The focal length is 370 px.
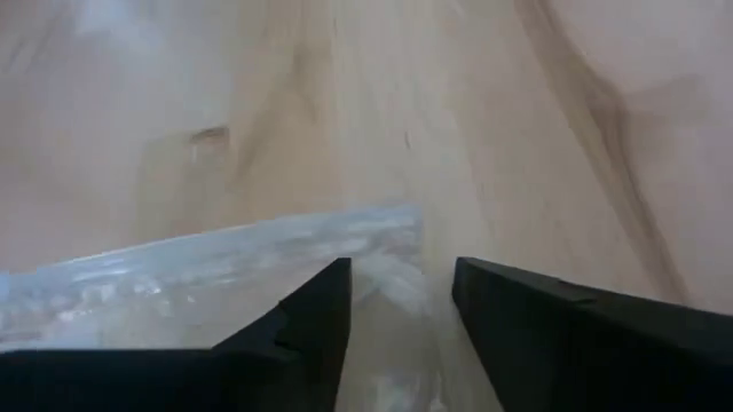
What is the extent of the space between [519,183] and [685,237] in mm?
46

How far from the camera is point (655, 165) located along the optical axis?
0.111 metres

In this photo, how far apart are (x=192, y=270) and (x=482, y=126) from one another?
0.108m

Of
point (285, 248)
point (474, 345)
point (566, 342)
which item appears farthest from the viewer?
point (285, 248)

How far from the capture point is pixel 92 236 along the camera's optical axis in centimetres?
13.3

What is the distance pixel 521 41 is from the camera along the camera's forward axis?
0.454 feet

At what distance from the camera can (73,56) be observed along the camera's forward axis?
17.8cm

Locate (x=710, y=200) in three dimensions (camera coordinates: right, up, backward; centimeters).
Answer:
(9.7, 0.2, -10.4)

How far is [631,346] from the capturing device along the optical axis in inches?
1.90

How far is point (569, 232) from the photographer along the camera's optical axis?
0.351 feet

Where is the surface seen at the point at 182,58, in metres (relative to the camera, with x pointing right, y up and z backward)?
(-0.083, 0.067, -0.164)

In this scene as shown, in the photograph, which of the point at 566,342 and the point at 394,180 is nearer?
the point at 566,342

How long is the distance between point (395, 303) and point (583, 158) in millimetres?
74

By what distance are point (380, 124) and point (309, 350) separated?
0.296 feet

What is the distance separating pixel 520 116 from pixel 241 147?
0.329ft

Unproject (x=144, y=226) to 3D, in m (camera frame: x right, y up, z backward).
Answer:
(-0.079, -0.006, -0.131)

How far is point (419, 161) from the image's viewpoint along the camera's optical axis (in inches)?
4.89

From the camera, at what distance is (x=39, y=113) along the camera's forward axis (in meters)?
0.165

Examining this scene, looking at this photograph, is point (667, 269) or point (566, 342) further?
point (667, 269)

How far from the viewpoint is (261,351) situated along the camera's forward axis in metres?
0.053

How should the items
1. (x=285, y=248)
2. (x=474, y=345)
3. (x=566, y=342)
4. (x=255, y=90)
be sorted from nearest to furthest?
1. (x=566, y=342)
2. (x=474, y=345)
3. (x=285, y=248)
4. (x=255, y=90)

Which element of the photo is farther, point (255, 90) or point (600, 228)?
point (255, 90)

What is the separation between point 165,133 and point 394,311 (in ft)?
0.376
